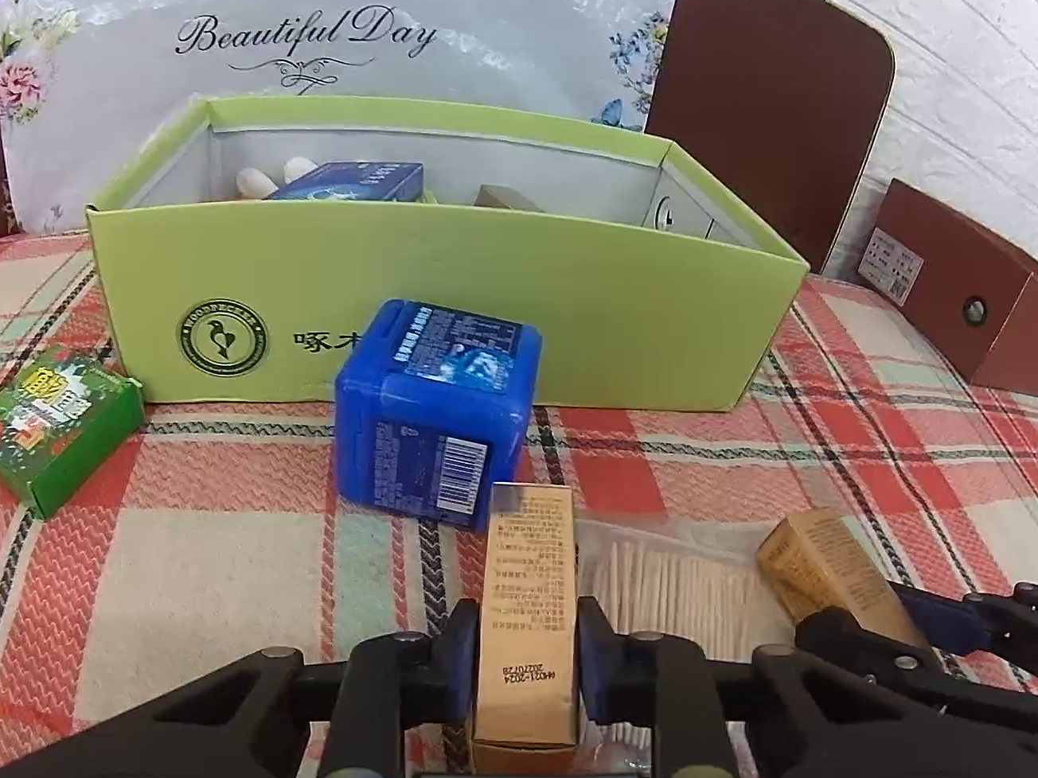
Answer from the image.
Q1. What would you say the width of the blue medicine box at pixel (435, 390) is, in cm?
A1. about 5.6 cm

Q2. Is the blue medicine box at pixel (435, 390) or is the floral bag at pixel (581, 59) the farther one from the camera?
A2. the floral bag

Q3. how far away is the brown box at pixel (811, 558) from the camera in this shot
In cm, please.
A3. about 18.9 cm

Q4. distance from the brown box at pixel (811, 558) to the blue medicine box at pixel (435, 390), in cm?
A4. about 13.9 cm

